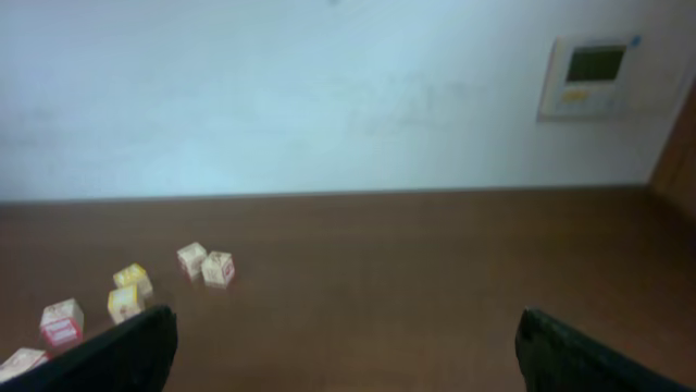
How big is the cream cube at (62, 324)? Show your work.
Real size ~ 4.4 cm
Edges: (55, 304), (68, 341)
Apparent size = sqrt((68 - 55)**2 + (341 - 304)**2) = 39 px
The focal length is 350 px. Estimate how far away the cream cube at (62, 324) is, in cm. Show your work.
Distance = focal length * real size / apparent size = 350 * 4.4 / 39 = 39.5 cm
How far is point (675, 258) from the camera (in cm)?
47.9
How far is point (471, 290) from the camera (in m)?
0.44
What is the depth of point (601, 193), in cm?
63.9
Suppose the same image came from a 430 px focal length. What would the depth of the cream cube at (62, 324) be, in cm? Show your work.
Distance = focal length * real size / apparent size = 430 * 4.4 / 39 = 48.5 cm
